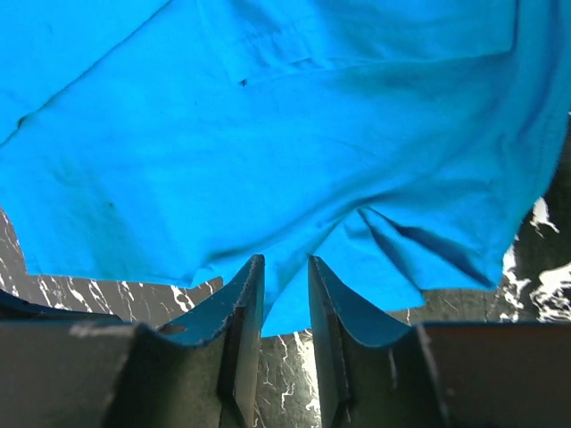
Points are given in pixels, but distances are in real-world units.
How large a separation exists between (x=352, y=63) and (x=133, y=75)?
0.180 meters

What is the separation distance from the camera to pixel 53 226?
16.93 inches

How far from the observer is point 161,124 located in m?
0.277

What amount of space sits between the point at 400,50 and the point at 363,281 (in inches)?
5.23

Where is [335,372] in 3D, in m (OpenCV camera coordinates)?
(0.009, 0.031, 0.070)

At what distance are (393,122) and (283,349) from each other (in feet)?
0.701

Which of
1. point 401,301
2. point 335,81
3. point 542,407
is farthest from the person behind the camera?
point 401,301

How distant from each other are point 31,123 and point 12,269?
314mm

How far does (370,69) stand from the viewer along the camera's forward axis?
185mm

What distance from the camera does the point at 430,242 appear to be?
0.200m

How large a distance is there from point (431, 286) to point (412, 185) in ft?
0.212

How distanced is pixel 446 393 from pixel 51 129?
426mm

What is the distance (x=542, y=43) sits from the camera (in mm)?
142

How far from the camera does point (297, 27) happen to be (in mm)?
193

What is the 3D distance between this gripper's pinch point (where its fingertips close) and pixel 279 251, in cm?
11.3

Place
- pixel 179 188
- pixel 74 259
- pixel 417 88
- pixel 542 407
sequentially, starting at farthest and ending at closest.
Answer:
pixel 74 259 > pixel 179 188 > pixel 417 88 > pixel 542 407

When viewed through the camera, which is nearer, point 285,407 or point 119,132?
point 119,132

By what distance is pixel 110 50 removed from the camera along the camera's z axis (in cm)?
27.3

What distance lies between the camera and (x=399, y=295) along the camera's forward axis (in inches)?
8.66

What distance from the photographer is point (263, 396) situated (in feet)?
1.141

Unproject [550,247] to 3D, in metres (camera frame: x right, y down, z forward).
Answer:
(0.135, 0.015, 0.178)

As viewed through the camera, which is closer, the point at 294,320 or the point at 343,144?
the point at 343,144

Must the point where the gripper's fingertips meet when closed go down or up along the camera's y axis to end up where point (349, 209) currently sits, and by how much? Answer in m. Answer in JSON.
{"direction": "up", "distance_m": 0.025}

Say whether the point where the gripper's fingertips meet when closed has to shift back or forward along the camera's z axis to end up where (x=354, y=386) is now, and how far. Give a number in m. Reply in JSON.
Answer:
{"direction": "back", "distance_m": 0.093}

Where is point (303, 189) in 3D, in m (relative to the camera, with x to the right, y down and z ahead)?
(0.010, -0.019, 0.235)

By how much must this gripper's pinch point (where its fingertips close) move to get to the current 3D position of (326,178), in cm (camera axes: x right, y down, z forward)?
(2.5, -4.4, 7.5)

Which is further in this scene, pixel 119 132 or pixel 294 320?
pixel 119 132
